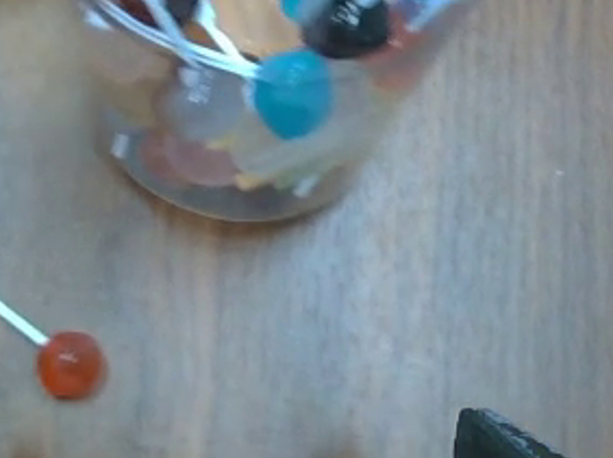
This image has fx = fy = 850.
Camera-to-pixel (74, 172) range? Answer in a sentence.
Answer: Pixel (74, 172) lies at roughly 20.1 centimetres from the camera.
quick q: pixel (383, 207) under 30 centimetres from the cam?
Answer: Yes
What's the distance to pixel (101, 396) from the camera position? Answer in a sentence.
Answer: By my estimate, pixel (101, 396) is 18.9 centimetres from the camera.
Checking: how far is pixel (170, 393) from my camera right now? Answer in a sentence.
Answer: By my estimate, pixel (170, 393) is 19.1 centimetres from the camera.
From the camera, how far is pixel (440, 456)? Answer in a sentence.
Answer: The estimated depth of pixel (440, 456) from the camera is 19.7 centimetres.
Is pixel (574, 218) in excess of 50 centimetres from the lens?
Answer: No
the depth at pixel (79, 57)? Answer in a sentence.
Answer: The range from the camera to pixel (79, 57) is 20.9 centimetres.
